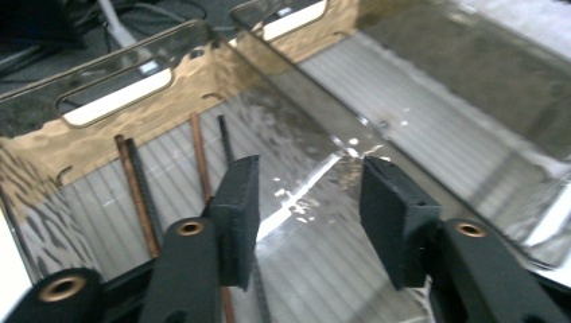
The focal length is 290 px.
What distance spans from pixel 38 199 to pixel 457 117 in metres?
0.337

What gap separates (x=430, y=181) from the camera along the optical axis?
0.512ft

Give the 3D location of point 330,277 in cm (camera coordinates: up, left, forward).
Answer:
(-8.0, -3.2, 19.7)

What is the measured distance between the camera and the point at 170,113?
25.6 cm

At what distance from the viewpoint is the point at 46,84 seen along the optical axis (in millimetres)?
183

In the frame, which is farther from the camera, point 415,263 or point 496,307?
point 415,263

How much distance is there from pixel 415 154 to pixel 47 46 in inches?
57.70

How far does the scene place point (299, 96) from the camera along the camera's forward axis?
20.6cm

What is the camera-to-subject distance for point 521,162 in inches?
10.03

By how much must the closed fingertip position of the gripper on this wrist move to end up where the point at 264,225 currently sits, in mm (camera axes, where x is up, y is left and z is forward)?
(-41, 25, 100)

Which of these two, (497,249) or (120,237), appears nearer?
(497,249)

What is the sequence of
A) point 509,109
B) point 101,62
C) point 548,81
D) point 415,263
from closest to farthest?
point 415,263
point 101,62
point 548,81
point 509,109

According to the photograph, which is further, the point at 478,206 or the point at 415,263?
the point at 478,206

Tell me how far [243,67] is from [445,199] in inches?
5.98

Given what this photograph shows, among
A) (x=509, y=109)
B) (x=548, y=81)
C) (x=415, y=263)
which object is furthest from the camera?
(x=509, y=109)

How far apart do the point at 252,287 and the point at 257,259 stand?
0.060ft

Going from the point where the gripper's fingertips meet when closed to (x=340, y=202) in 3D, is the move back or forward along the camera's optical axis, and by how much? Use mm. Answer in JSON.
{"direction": "forward", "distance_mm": 94}

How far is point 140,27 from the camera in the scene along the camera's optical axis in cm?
135.5

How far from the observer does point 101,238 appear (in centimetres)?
20.3

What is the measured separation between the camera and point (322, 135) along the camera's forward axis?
17.4cm

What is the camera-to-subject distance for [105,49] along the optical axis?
1.277 meters

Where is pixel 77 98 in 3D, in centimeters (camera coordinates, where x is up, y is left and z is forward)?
(4.3, 14.4, 20.1)

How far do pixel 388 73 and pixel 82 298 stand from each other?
12.42 inches

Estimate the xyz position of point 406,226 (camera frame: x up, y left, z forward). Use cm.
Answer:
(-1.6, -3.0, 7.1)

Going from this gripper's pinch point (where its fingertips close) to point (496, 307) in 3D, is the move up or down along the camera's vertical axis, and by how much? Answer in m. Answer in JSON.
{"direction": "down", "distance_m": 0.017}

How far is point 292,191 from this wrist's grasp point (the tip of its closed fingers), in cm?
11.7

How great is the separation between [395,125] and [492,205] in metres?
0.100
